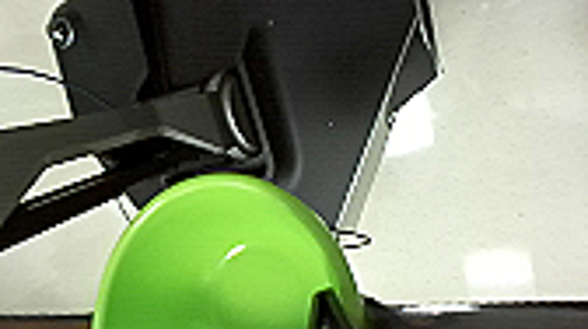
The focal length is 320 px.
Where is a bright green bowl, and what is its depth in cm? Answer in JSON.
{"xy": [218, 264], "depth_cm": 19.3}
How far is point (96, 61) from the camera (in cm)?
58.6
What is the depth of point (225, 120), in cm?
39.1
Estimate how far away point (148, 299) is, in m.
0.17
